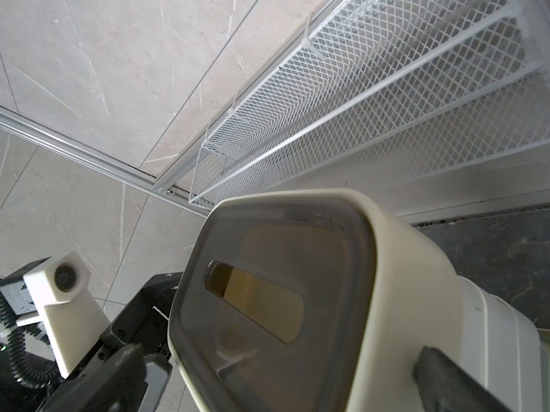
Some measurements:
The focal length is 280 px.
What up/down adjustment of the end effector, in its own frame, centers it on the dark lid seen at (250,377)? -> 3.9 centimeters down
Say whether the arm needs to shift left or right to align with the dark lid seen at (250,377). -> left
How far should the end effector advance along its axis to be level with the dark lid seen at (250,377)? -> 2.0 centimeters
